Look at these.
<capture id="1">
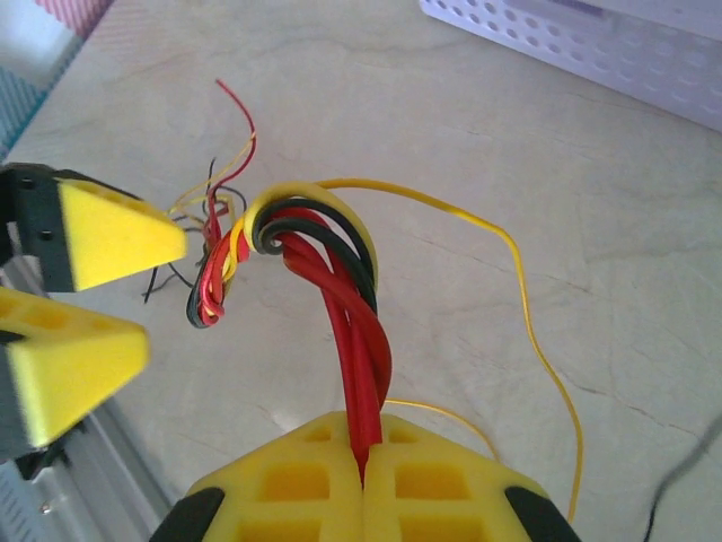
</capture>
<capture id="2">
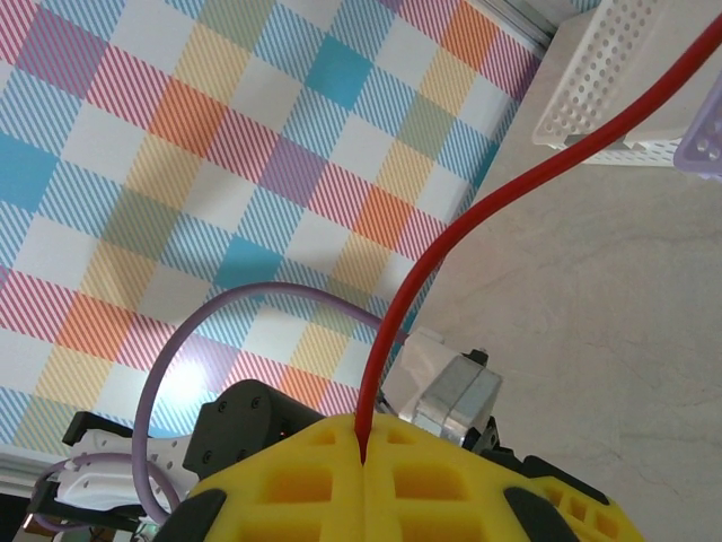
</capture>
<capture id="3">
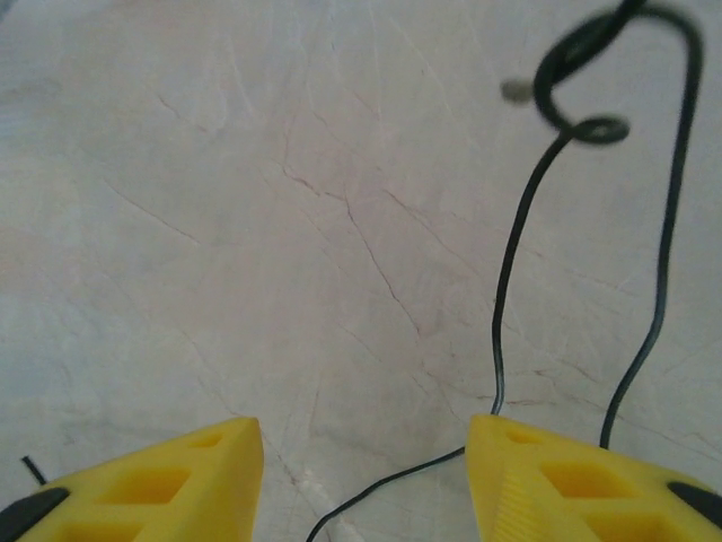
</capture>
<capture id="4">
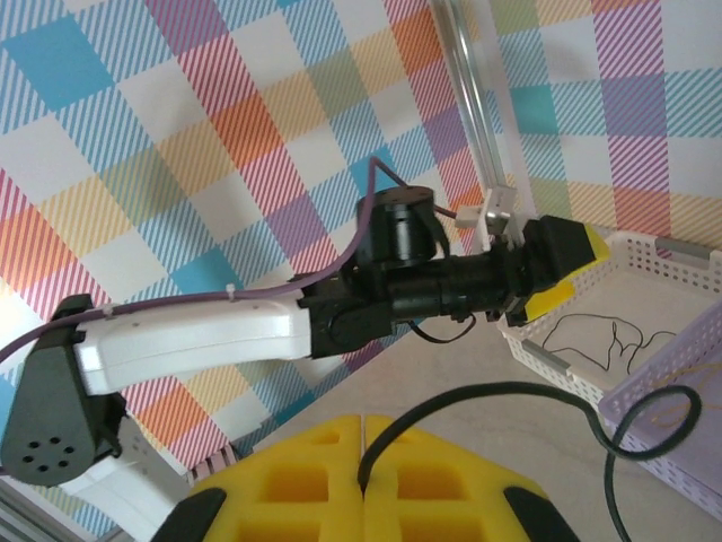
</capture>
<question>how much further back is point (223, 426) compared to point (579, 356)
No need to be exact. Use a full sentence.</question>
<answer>How much farther point (223, 426) is than point (579, 356) from the camera: 137 millimetres.</answer>
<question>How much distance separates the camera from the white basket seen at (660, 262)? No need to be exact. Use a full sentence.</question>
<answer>The depth of the white basket seen at (660, 262) is 707 millimetres.</answer>
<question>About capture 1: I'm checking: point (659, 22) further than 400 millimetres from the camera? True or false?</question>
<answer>false</answer>
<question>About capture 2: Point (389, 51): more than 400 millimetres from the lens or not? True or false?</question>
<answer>true</answer>
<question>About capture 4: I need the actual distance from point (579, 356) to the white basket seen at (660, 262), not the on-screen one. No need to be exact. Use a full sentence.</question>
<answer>Between point (579, 356) and the white basket seen at (660, 262), the distance is 211 millimetres.</answer>
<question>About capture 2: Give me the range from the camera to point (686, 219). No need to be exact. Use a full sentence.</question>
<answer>Seen from the camera, point (686, 219) lies at a depth of 415 millimetres.</answer>
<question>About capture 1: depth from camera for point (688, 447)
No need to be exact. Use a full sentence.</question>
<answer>Measured from the camera, point (688, 447) is 209 millimetres away.</answer>
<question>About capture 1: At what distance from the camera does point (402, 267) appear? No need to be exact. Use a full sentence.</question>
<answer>The camera depth at point (402, 267) is 294 millimetres.</answer>
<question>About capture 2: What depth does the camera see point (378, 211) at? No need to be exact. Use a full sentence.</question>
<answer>The picture puts point (378, 211) at a depth of 775 millimetres.</answer>
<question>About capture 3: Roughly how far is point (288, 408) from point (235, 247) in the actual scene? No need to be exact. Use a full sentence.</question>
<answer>Going straight from point (288, 408) to point (235, 247) covers 72 millimetres.</answer>
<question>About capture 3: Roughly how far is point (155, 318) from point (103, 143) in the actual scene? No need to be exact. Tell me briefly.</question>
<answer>Straight-line distance, point (155, 318) to point (103, 143): 121 millimetres.</answer>
